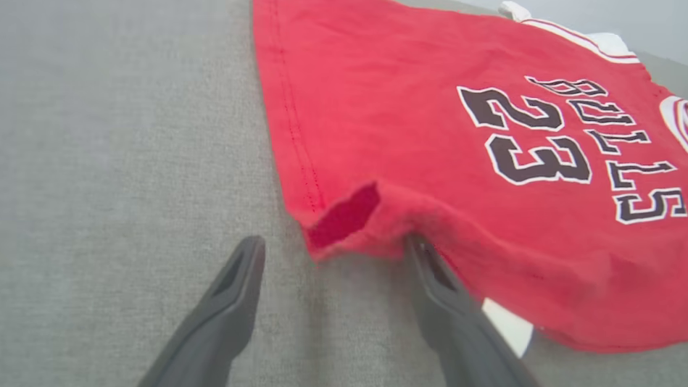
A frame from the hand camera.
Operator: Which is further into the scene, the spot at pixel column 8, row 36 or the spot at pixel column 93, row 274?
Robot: The spot at pixel column 8, row 36
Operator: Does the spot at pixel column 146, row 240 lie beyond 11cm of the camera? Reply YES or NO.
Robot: YES
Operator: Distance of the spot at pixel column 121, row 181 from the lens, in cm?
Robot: 16.4cm
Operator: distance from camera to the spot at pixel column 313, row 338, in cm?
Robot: 14.6cm
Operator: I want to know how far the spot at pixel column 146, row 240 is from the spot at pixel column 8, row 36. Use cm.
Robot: 17.9cm
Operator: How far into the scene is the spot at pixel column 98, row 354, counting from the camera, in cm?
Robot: 12.4cm
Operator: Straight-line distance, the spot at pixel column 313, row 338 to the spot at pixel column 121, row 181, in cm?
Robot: 11.5cm
